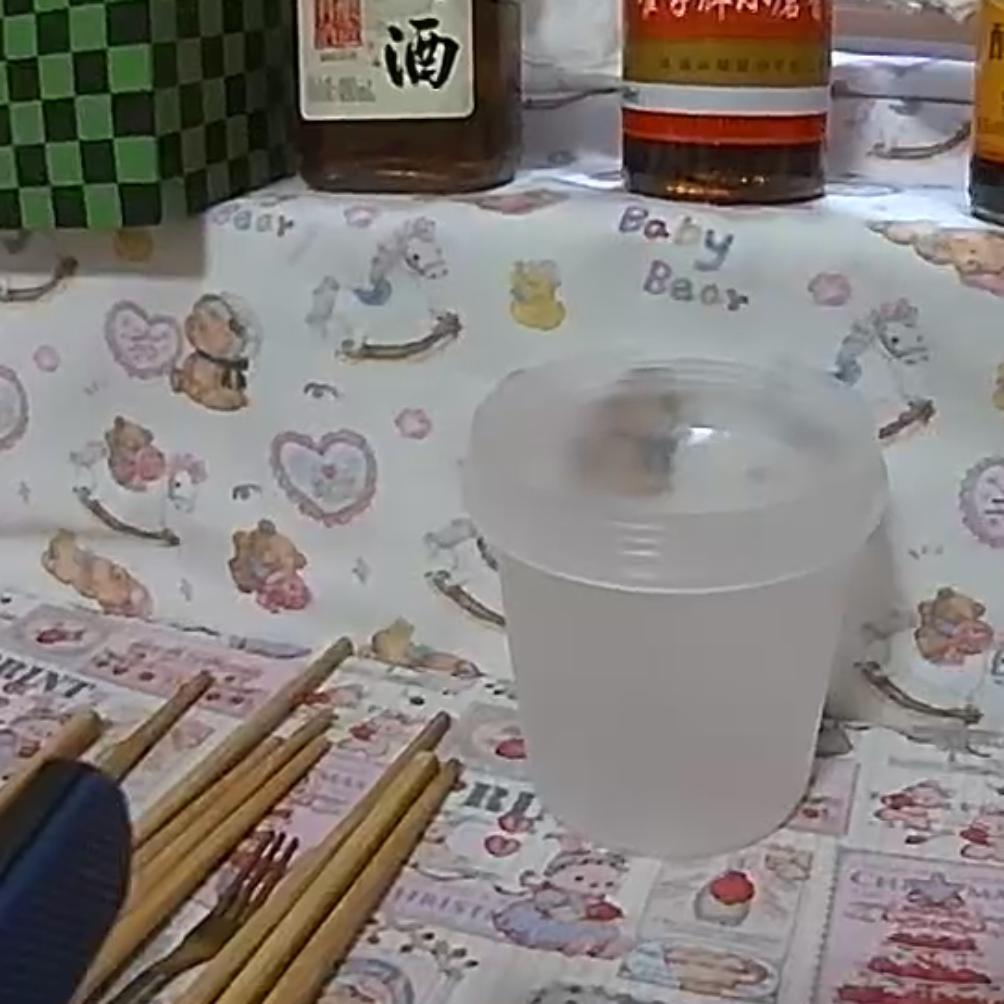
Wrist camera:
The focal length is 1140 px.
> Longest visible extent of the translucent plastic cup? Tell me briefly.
I'd put the translucent plastic cup at 0.129 meters.
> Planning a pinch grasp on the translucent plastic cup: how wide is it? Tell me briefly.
Around 0.075 meters across.
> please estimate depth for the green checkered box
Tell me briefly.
The green checkered box sits about 0.282 meters away.
